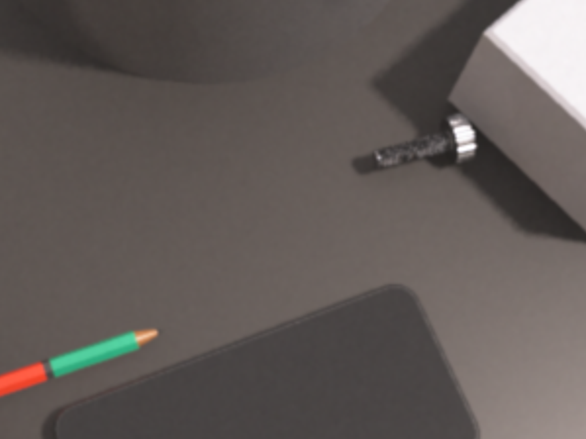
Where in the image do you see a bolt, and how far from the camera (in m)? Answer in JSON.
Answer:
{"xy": [447, 142], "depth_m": 0.541}

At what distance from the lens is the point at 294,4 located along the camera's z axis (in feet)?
1.643

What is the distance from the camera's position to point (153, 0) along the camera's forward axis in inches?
19.26

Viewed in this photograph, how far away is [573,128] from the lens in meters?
0.506

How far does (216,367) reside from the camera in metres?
0.500

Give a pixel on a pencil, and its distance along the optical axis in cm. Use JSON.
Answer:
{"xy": [36, 373], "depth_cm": 49.1}
